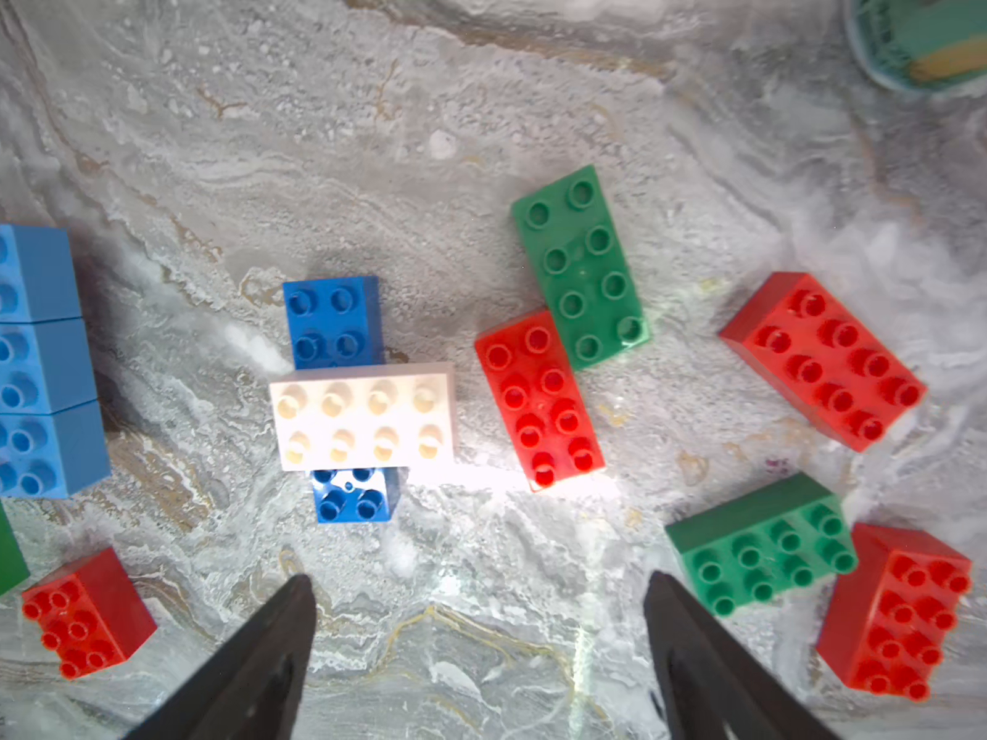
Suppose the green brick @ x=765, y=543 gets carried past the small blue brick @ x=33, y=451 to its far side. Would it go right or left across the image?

Left

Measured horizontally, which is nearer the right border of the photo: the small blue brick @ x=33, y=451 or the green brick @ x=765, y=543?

The green brick

